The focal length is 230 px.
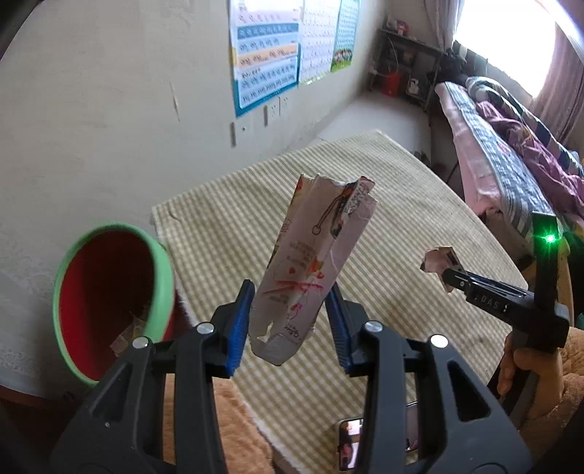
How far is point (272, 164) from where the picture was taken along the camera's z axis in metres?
0.39

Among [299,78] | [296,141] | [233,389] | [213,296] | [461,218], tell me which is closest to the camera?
[233,389]

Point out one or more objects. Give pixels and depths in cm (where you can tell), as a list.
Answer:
- yellow-and-white checked cloth (402, 237): 31.9 cm
- bed (511, 153)
- flattened pink-and-white carton (310, 266): 10.0 cm

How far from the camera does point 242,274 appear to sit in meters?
0.27

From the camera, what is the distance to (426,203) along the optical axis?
367 millimetres

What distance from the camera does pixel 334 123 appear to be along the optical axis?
4.505 feet

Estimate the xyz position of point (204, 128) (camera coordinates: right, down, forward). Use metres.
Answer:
(-0.226, -0.265, 0.517)

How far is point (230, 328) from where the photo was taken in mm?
80

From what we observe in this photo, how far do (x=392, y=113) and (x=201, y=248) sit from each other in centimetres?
194.2

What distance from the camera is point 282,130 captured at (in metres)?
0.89

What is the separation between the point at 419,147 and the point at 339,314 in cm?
162.3

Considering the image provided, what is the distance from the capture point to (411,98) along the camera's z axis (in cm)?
183.1

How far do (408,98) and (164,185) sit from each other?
244.6 centimetres

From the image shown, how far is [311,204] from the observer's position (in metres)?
0.11

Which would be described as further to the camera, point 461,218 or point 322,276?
point 461,218

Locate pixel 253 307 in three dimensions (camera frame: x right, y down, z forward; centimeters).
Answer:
(-2.0, 4.1, 11.3)

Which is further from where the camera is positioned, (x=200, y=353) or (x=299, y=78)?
(x=299, y=78)

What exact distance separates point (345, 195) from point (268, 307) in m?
0.07
